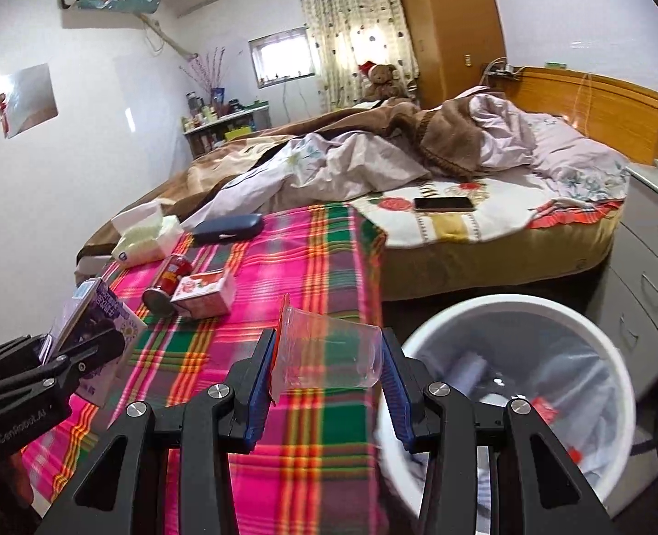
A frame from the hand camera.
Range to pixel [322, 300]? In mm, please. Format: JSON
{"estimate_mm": 313}
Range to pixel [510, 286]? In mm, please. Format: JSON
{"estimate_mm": 652}
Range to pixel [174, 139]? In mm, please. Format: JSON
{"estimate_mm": 2013}
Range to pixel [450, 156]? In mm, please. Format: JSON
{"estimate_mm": 792}
